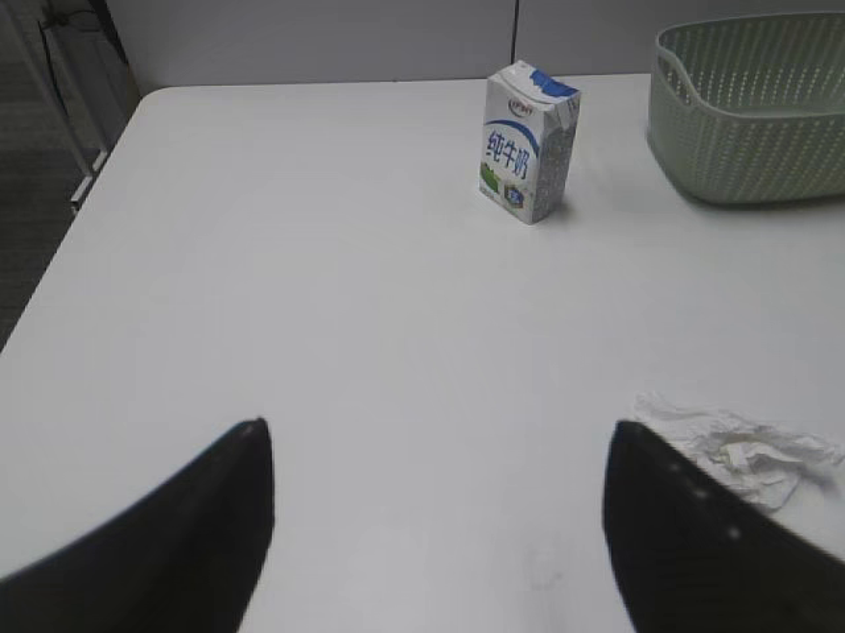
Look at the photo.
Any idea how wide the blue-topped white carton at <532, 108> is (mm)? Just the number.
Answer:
68
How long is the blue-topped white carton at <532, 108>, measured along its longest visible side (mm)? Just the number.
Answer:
108
